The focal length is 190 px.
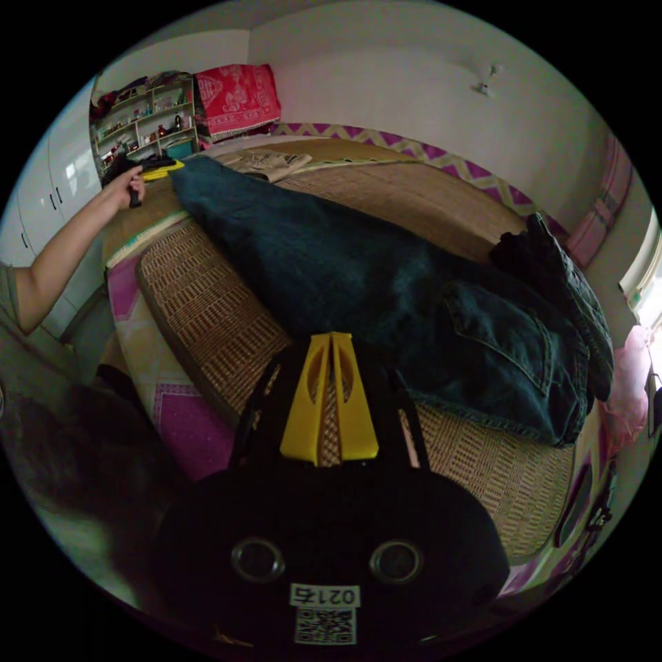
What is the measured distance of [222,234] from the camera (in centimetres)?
33.4

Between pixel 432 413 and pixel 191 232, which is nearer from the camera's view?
pixel 432 413

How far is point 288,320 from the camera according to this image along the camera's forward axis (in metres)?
0.262

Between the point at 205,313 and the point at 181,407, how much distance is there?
14.2 centimetres

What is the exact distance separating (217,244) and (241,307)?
0.621 ft

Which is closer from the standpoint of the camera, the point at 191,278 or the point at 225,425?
the point at 225,425

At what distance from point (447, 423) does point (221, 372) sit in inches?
11.82

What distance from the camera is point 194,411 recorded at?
0.205 meters

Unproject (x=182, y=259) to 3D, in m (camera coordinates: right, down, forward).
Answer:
(-0.302, -0.157, 0.323)

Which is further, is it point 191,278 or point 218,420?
point 191,278

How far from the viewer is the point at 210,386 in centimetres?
21.8

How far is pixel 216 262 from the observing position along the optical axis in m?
0.321

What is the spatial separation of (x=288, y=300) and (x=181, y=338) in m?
0.171

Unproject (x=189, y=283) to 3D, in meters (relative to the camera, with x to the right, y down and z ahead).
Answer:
(-0.247, -0.093, 0.293)

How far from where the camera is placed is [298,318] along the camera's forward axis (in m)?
0.255

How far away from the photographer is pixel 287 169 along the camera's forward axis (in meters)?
0.566

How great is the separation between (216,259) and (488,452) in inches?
21.71

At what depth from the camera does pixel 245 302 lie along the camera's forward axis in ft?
0.922

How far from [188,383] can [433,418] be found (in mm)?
320

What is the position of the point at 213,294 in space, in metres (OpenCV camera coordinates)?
(-0.186, -0.066, 0.284)

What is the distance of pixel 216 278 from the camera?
30.2 cm
